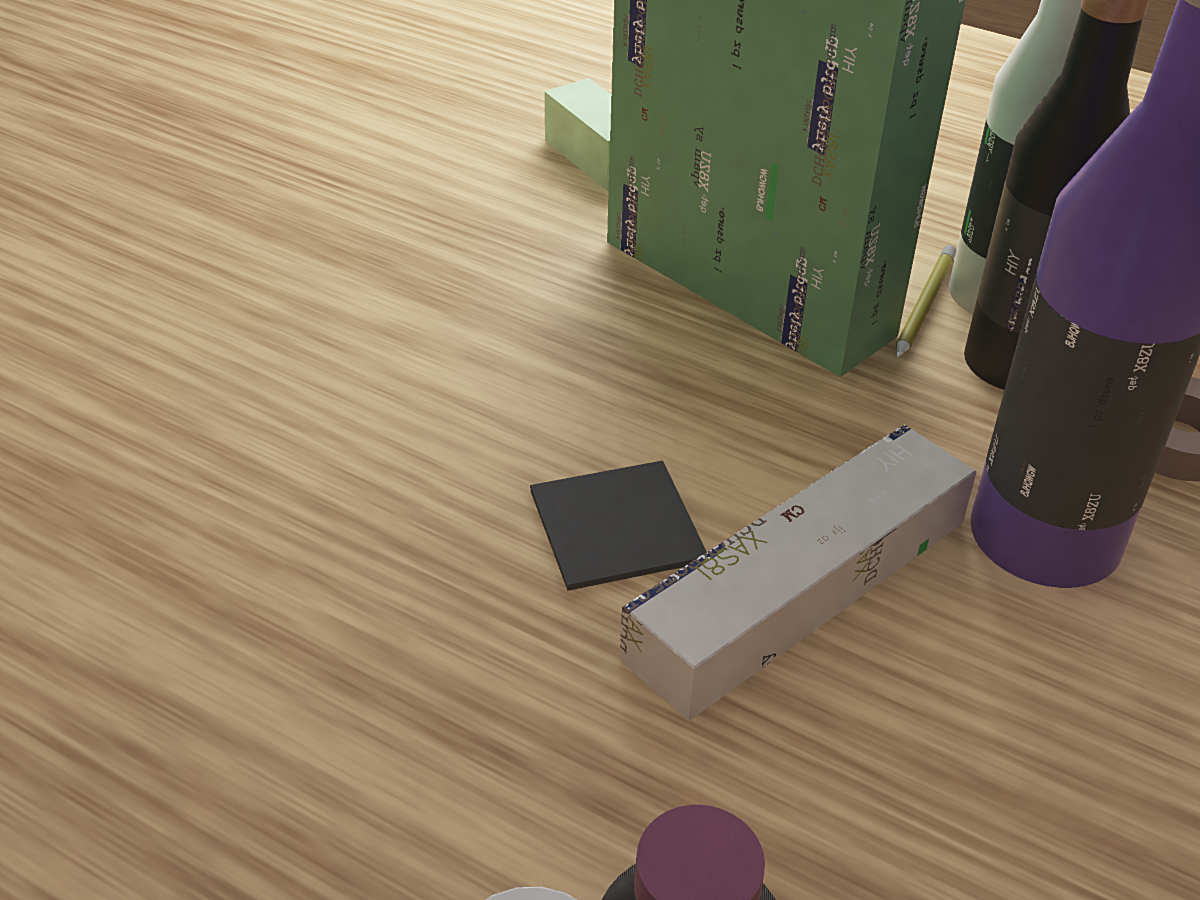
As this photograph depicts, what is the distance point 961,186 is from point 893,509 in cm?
36.7

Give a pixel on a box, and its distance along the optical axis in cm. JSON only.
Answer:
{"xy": [792, 570], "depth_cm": 65.5}

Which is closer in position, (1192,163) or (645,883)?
(645,883)

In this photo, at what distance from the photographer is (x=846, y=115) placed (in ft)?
2.37

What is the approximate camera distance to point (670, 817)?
34.6 centimetres

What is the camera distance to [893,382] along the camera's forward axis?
2.677 ft

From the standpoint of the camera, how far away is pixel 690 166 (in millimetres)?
824

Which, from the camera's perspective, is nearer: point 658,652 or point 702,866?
point 702,866

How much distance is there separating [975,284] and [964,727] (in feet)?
1.03

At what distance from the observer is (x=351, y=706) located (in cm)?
64.0

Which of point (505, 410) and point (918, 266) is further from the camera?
point (918, 266)

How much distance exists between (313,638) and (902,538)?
0.28 meters

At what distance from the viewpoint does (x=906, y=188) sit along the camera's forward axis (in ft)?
2.50

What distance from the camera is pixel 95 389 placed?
797 millimetres

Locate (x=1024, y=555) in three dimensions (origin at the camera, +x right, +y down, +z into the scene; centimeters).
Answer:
(20.4, 5.1, 69.6)

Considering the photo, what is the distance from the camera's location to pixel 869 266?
77.5cm

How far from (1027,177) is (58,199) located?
1.978 feet

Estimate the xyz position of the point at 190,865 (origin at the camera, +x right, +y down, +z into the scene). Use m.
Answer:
(-0.164, 0.167, 0.580)
